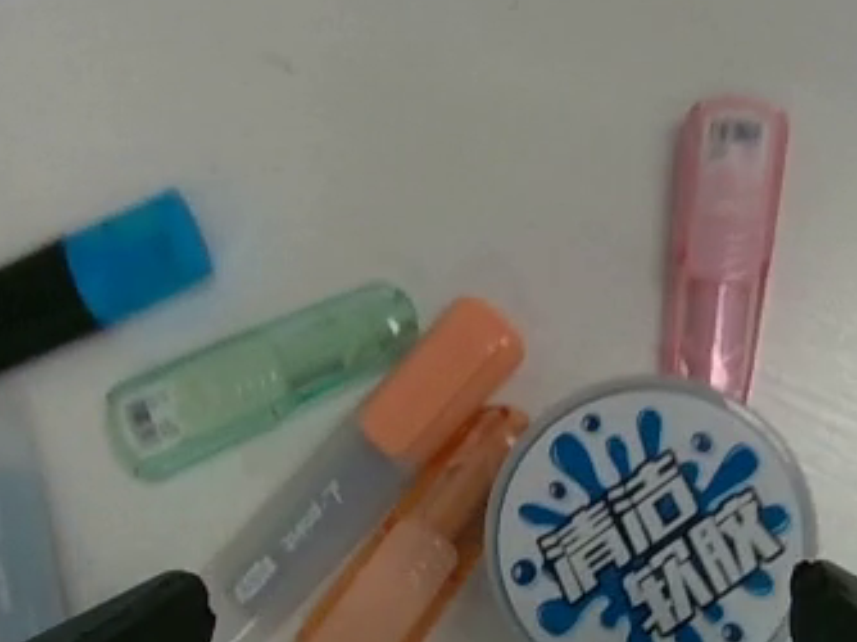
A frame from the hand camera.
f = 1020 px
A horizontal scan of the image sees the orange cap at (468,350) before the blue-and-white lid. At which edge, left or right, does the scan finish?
right
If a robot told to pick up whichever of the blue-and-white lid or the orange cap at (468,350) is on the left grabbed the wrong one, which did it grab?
the blue-and-white lid
